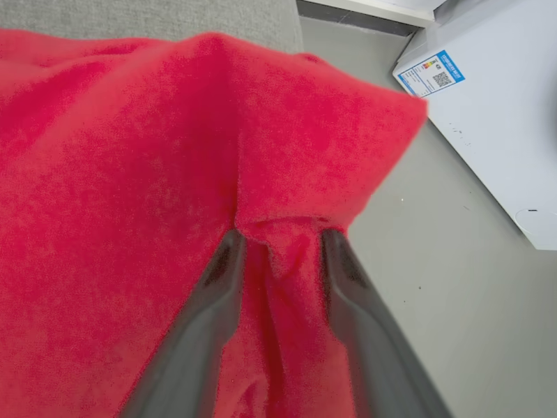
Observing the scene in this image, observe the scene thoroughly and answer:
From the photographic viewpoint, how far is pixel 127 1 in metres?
0.151

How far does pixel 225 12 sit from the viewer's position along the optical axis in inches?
6.98

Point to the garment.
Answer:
[9, 216]

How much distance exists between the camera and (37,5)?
0.434ft

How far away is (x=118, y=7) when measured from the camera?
5.85 inches

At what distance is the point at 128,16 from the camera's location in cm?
15.0

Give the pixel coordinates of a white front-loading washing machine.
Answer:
(498,146)

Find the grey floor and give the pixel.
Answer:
(498, 334)
